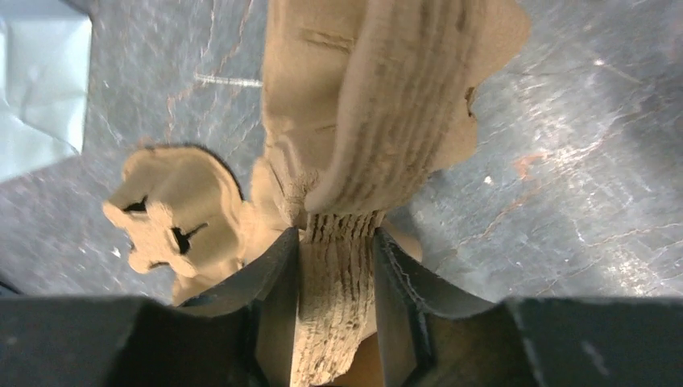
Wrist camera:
So which is further, the spot at (371,307) or the spot at (641,272)? Tell me briefly. -> The more distant is the spot at (641,272).
What's the camera's distance to the spot at (584,342)? Tell me briefly. -> 3.1 cm.
What is the depth value of the spot at (557,43)? Tell me briefly. -> Roughly 15.7 cm.
depth check: the spot at (204,212) vs the spot at (91,281), which is farther
Tell me briefly. -> the spot at (91,281)
How far is the spot at (371,307) located from the spot at (646,251)? Tell me briefly. -> Straight line: 15.9 cm.
From this vantage point, how far off is the spot at (646,251)? Tell me briefly. -> Close to 18.8 cm.
Measure the spot at (557,43) to the spot at (91,281), straight line. Tell me briefly. -> My estimate is 44.9 cm.
